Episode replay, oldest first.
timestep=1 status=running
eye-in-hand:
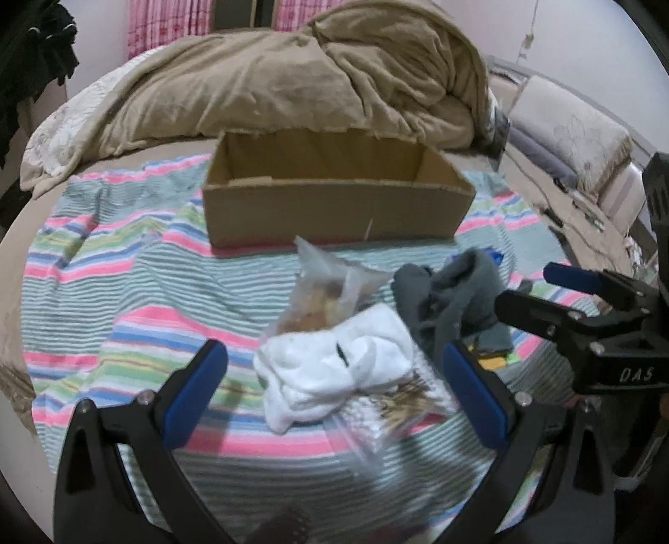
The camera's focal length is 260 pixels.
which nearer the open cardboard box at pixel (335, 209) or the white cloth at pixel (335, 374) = the white cloth
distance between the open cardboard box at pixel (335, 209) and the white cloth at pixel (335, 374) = 13.3 centimeters
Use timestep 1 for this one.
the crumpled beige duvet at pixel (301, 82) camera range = 39.7 centimeters
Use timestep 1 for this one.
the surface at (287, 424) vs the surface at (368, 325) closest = the surface at (287, 424)
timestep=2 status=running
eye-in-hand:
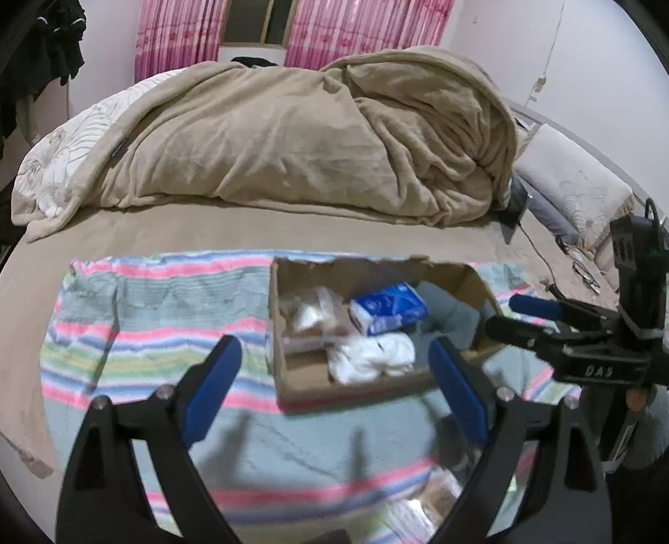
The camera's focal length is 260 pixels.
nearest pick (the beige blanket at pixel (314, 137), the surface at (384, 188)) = the beige blanket at pixel (314, 137)
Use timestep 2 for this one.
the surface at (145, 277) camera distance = 24.6 centimeters
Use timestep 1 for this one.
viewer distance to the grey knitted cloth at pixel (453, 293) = 14.6 centimeters
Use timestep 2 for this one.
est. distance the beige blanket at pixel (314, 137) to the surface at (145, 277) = 33.8 centimeters
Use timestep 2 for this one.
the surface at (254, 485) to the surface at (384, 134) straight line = 54.7 centimeters
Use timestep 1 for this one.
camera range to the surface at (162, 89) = 33.1 centimeters
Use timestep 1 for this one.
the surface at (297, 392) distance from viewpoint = 11.6 centimeters
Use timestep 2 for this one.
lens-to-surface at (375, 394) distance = 23.2 centimeters
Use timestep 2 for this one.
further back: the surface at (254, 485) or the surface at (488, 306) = the surface at (488, 306)
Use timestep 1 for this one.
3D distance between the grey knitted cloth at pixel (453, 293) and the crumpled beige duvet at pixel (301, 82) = 47.1 centimeters
